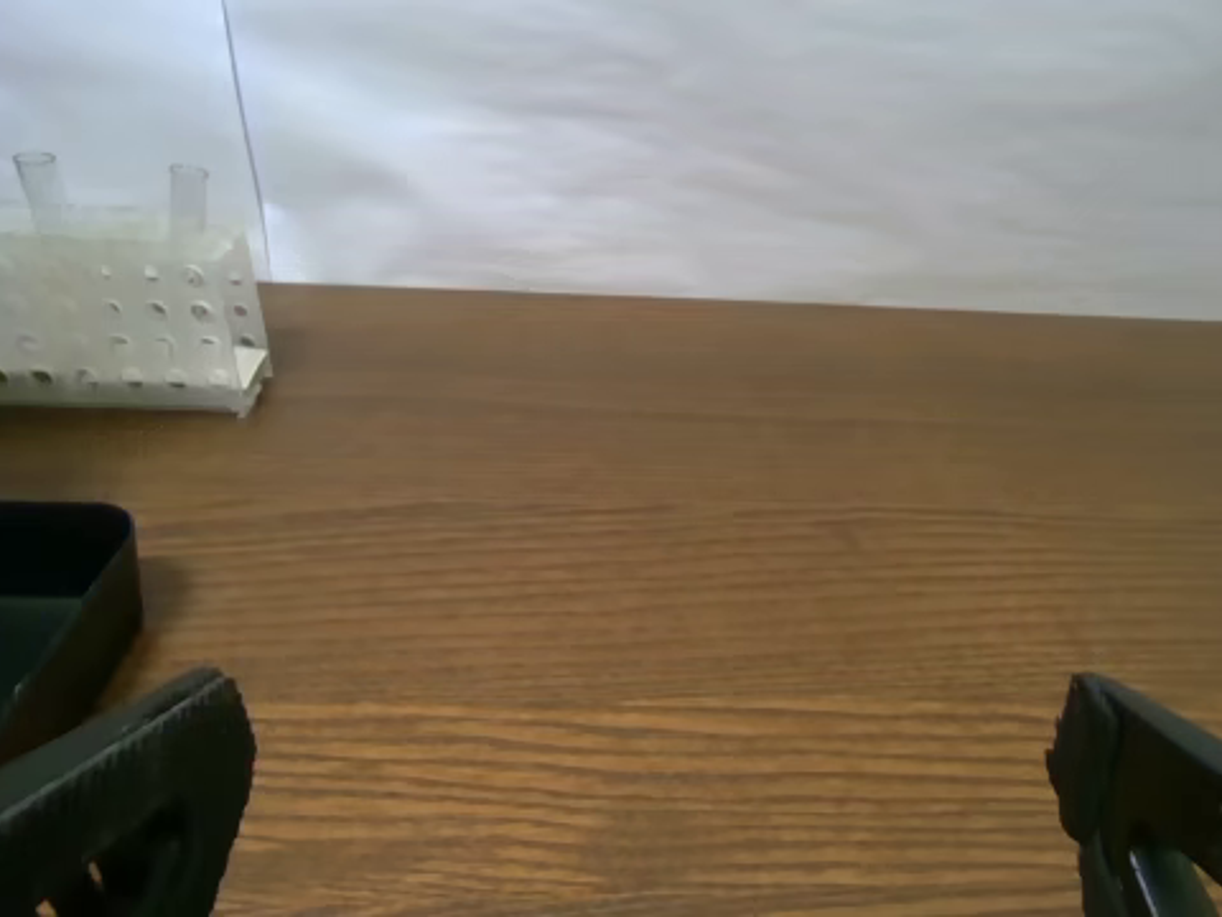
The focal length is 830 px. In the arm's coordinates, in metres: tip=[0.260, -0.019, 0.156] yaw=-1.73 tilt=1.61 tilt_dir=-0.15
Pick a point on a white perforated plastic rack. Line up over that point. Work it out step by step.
White perforated plastic rack: at (87, 309)
Where the gripper would land: below the picture
Error right in the picture ≈ -0.294 m
Error up in the picture ≈ 0.299 m
Picture right, in the arm's axes = (cos(yaw), sin(yaw)) = (cos(-1.73), sin(-1.73)) = (-0.159, -0.987)
Picture up, in the arm's axes = (-sin(yaw), cos(yaw)) = (0.987, -0.159)
Move = error right × picture right + error up × picture up = -0.294 × (-0.159, -0.987) + 0.299 × (0.987, -0.159) = (0.342, 0.243) m
Target = tip + move = (0.260, -0.019) + (0.342, 0.243) = (0.602, 0.224) m
Length of the move = √(0.342² + 0.243²) = 0.420 m
Lined up to begin with (within 0.02 m)? 0.420 ≥ 0.02, so no
